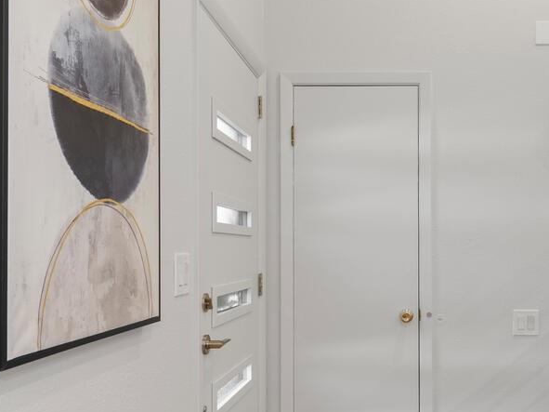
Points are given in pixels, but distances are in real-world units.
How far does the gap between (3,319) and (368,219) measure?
7.62ft

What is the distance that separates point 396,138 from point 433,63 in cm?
39

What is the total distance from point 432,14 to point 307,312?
1.51 m

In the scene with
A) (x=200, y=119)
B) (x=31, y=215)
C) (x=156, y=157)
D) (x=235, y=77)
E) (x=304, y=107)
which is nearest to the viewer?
(x=31, y=215)

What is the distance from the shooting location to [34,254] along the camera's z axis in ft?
3.74

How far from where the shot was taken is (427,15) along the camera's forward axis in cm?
322

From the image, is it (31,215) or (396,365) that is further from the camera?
(396,365)

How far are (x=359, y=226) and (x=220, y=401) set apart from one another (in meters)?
1.13

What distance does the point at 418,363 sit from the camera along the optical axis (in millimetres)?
3143

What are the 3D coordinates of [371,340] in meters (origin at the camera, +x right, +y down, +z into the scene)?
(0.46, 0.63, 3.18)

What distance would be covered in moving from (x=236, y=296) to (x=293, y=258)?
23.8 inches

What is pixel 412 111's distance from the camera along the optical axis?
10.5ft

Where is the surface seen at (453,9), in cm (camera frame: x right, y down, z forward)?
(85, -92, 320)

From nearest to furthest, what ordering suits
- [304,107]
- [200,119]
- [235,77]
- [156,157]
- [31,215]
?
[31,215] → [156,157] → [200,119] → [235,77] → [304,107]

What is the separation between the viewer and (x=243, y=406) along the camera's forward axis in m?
2.81

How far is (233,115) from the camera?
2.71 meters

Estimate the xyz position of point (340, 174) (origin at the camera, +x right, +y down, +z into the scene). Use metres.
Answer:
(0.32, -0.14, 3.24)

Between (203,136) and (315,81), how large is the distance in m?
1.15

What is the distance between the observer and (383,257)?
10.5ft

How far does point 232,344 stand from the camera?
2640 mm

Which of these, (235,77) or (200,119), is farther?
(235,77)

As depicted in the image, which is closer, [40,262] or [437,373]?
[40,262]

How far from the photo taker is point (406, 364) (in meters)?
3.15
